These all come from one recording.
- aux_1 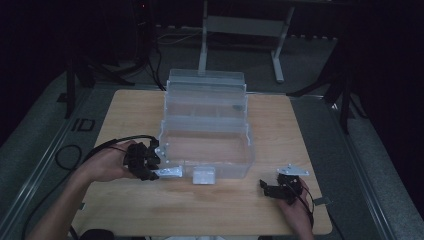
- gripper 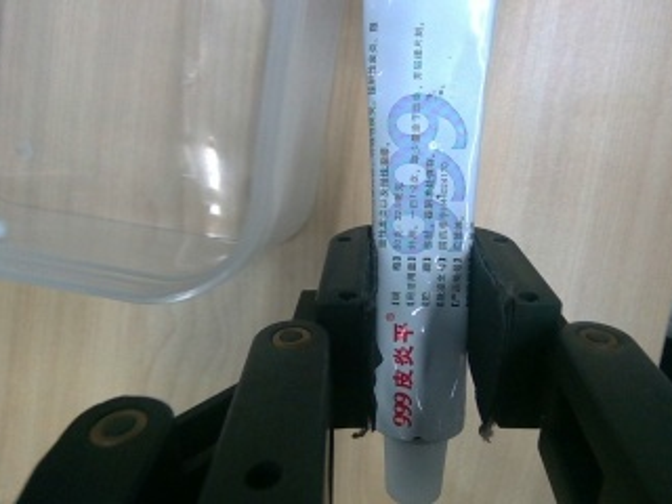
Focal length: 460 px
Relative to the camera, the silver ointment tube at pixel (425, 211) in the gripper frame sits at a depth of 9 cm.
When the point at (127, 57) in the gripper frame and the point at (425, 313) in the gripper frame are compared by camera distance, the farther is the point at (127, 57) in the gripper frame.
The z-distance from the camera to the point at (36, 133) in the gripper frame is 24 cm.
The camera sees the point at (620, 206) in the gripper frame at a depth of 20 cm.
